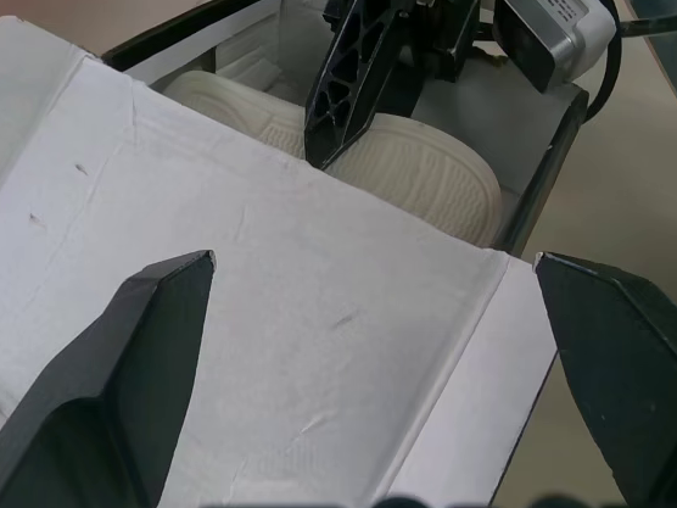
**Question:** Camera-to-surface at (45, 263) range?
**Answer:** 0.16 metres

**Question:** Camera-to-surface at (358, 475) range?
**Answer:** 0.12 metres

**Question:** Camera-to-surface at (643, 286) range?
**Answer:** 0.08 metres

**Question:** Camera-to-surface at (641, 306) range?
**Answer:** 0.07 metres

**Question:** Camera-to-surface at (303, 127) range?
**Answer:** 0.19 metres

